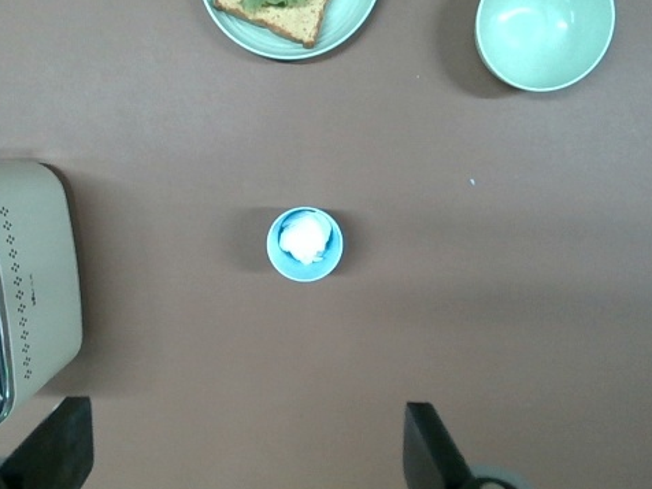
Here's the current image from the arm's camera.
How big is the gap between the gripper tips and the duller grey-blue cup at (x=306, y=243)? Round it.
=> 41 cm.
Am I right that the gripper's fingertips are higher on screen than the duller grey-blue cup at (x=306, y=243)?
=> No.
